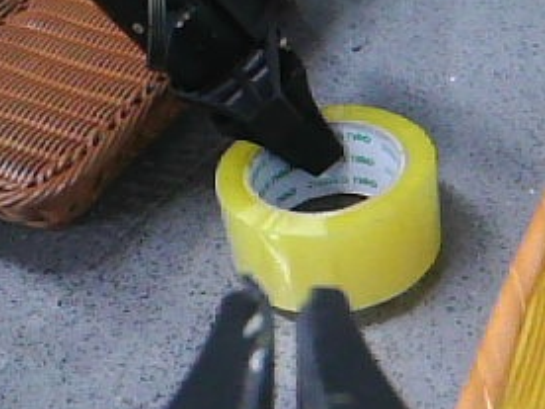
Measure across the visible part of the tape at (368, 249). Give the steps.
Real size ≈ 10.2 cm
Opposite edges: (223, 211), (438, 203)
Size in the image = sqrt((438 - 223)^2 + (211 - 203)^2) = 215 px
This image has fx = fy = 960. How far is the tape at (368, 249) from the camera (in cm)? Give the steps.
Distance from the camera = focal length * real size / size in the image = 960 * 10.2 / 215 = 45.5 cm
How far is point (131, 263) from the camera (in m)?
0.514
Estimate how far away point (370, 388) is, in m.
0.087
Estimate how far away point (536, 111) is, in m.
0.580
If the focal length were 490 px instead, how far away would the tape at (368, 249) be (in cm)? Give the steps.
Distance from the camera = focal length * real size / size in the image = 490 * 10.2 / 215 = 23.2 cm
